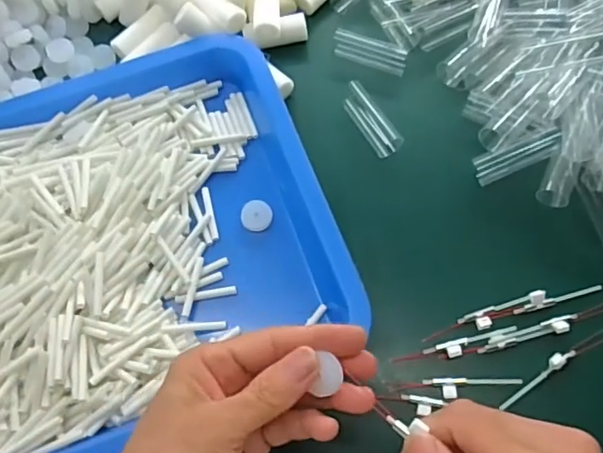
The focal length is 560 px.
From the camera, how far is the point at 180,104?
1.380 feet

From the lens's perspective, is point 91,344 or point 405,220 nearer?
point 91,344

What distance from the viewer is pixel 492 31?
411 mm

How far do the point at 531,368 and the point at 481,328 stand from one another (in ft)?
0.12

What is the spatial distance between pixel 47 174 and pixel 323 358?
0.24 m

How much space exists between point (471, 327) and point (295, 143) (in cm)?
16.6

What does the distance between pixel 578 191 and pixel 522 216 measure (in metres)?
0.04

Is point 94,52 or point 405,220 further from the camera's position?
point 94,52

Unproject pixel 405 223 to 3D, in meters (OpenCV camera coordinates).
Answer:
(0.075, -0.002, 0.405)

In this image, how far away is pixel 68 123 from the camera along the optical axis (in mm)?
408

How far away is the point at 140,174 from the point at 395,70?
8.11 inches

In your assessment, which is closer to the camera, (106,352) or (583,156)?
(106,352)

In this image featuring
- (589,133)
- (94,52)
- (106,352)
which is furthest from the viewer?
(94,52)

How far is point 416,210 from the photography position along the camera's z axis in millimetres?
406

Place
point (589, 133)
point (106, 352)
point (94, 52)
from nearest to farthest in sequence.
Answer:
point (106, 352)
point (589, 133)
point (94, 52)

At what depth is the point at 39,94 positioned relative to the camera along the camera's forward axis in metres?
0.41

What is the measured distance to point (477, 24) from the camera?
0.41 m

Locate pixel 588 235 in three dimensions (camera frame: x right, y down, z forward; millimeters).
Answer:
(190, 6, 372)

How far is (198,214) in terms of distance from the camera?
1.288 feet

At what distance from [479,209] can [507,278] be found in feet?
0.17

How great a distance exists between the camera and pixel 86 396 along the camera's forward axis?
13.08 inches

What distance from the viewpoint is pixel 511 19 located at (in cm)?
40.7

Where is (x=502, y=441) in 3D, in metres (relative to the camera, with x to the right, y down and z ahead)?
(0.079, 0.085, 0.222)
